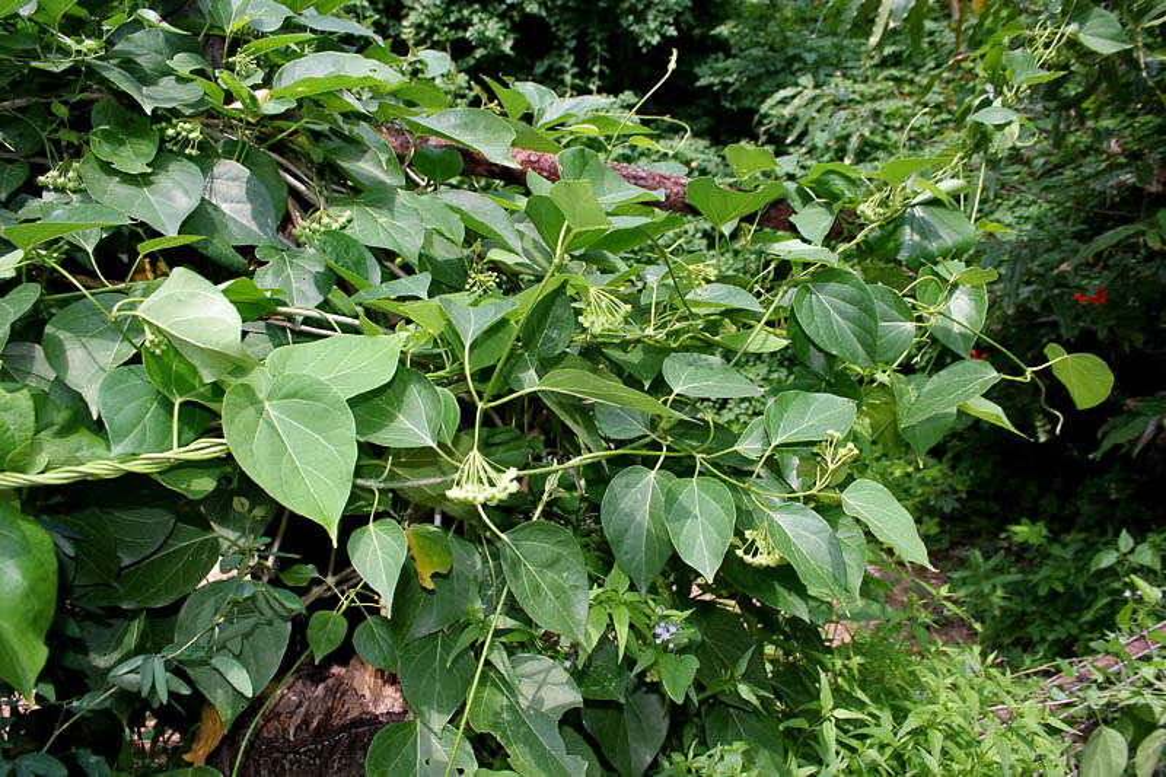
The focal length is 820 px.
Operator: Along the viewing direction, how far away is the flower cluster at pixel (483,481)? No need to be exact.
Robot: 23 inches
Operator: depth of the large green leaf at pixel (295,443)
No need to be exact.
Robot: 21 inches
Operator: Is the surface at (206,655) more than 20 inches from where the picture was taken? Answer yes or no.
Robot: yes
